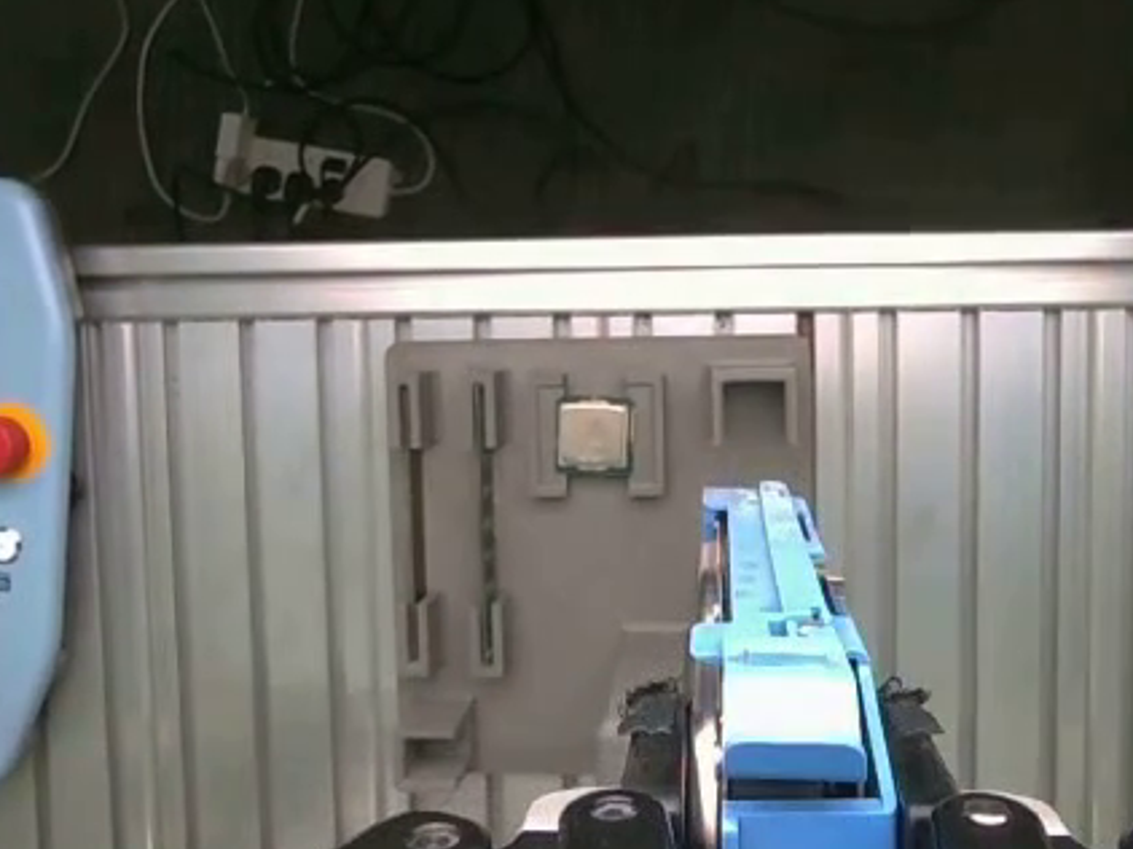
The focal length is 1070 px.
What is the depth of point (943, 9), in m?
1.303
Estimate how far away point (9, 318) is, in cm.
49.4
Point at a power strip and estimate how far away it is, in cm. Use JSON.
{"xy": [256, 165], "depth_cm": 134.0}
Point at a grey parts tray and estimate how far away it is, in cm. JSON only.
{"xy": [554, 463], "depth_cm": 50.9}
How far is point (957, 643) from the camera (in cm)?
52.3
